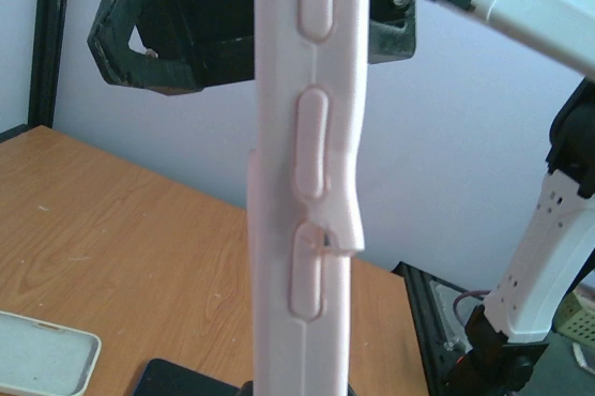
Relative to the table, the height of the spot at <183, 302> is zero inches.
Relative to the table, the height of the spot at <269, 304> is thirteen inches.
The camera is fifteen inches above the table.
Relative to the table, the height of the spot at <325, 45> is fourteen inches.
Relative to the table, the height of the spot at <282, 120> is fourteen inches.
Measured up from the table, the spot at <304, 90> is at fourteen inches.
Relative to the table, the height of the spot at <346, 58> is fourteen inches.
